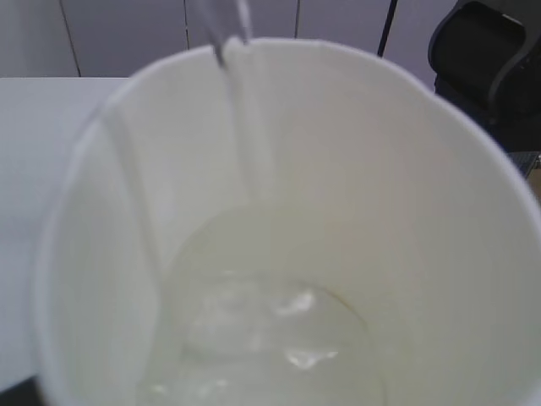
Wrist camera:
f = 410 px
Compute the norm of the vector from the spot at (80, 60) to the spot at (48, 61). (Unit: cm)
~25.3cm.
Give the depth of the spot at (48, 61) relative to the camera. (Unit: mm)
~1329mm.
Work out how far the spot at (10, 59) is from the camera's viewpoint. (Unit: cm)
~111.0cm.
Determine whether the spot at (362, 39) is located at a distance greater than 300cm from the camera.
No.
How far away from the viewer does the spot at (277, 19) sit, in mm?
~1686mm.
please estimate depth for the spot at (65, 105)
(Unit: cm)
~57.0cm.
